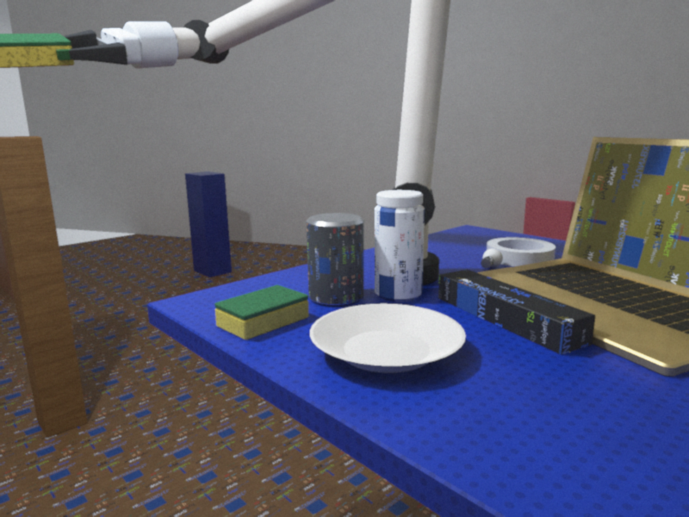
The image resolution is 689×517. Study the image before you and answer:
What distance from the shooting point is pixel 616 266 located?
74.3 centimetres

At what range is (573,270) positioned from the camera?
760mm

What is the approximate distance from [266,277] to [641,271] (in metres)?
0.53

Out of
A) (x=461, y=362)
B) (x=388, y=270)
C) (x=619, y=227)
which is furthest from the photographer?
(x=619, y=227)

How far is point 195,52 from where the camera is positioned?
89.5cm

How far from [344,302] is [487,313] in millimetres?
175

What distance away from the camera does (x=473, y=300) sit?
0.62 meters

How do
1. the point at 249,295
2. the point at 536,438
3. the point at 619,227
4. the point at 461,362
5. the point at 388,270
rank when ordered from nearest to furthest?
1. the point at 536,438
2. the point at 461,362
3. the point at 249,295
4. the point at 388,270
5. the point at 619,227

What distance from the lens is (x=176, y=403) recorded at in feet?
6.49

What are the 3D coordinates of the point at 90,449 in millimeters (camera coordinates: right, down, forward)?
(-841, 632, 1707)

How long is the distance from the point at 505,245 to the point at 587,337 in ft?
1.27

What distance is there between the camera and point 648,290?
66.6 centimetres

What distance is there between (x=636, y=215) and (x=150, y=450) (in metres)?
1.59

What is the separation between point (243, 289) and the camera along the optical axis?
2.412 ft

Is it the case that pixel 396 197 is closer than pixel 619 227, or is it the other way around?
pixel 396 197

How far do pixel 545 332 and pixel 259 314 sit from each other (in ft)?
1.00

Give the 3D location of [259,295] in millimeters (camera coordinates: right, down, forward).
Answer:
(-102, 44, 619)

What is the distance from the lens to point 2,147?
5.013 feet

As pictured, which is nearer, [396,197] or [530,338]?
[530,338]

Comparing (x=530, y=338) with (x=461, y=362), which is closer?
(x=461, y=362)

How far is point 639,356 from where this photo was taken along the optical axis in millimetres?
492

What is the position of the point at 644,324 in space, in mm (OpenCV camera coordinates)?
(327, 72, 562)

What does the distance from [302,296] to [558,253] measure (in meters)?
0.52
